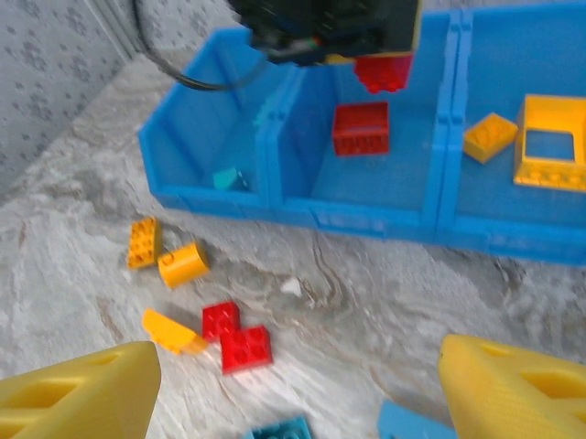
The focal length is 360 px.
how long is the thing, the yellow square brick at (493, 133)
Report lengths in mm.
~55 mm
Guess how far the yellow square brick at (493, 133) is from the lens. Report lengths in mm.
~379 mm
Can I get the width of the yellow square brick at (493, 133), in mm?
~38 mm
